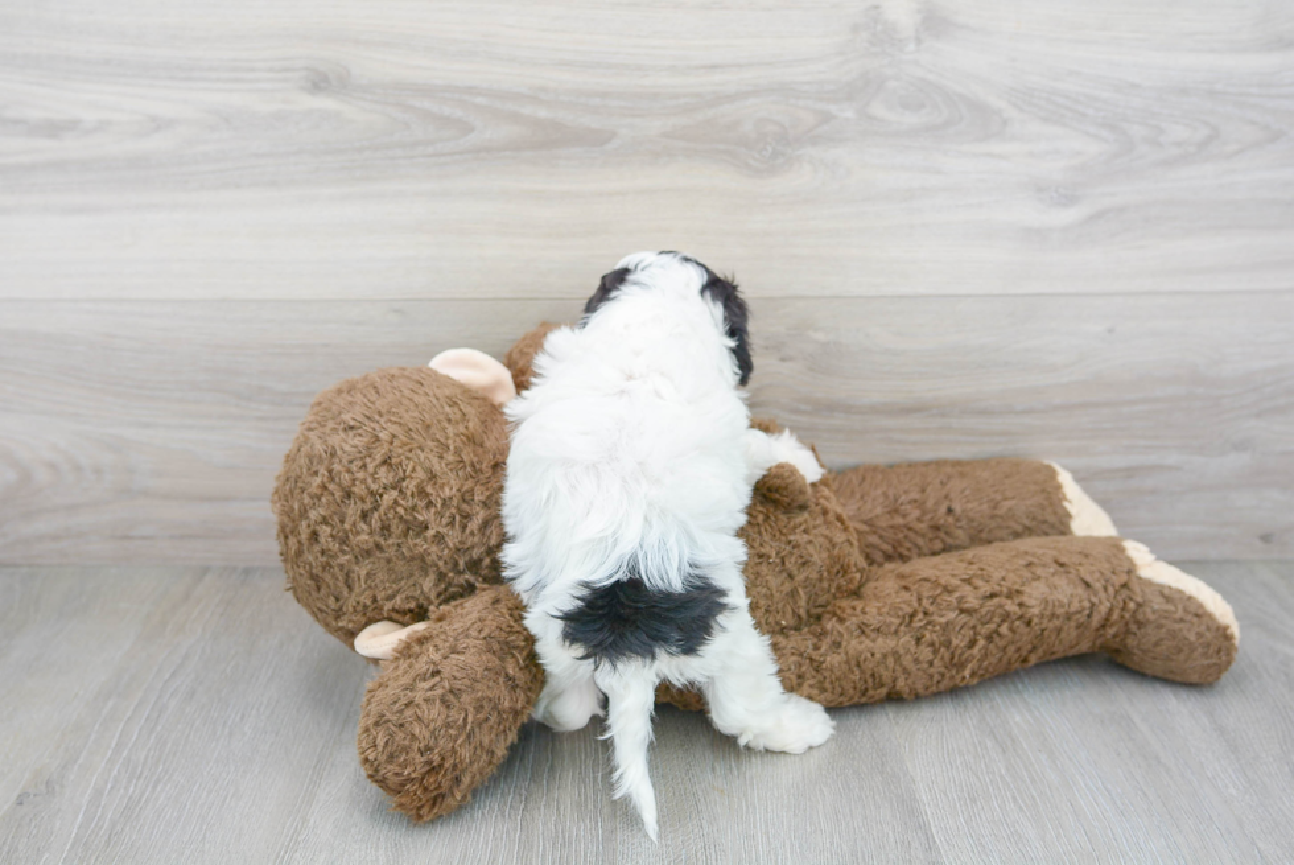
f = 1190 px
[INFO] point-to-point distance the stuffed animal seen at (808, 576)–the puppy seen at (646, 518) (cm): 14.7
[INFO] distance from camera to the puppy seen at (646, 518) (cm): 63.5
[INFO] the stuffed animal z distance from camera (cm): 73.3
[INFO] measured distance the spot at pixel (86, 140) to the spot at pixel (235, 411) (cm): 21.0
